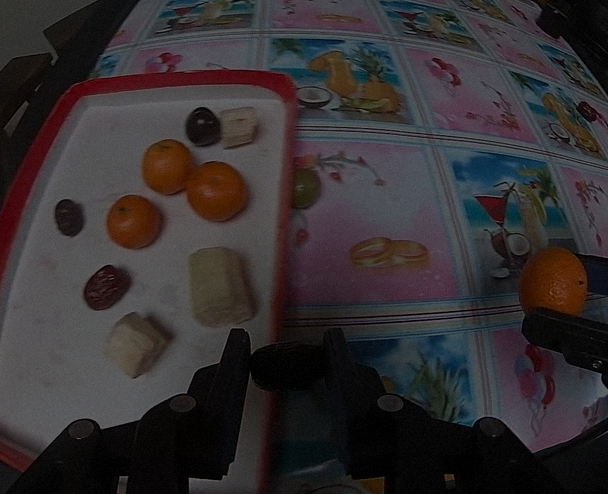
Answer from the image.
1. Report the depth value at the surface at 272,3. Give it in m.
0.35
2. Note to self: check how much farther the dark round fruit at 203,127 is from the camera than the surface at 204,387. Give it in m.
0.13
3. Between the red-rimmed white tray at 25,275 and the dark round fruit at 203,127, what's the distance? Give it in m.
0.17
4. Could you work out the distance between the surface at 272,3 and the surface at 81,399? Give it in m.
0.45
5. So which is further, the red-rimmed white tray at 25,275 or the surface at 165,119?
surface at 165,119
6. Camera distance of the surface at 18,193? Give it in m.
0.19
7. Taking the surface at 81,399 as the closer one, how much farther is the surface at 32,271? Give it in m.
0.03
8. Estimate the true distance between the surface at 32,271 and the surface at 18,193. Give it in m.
0.06
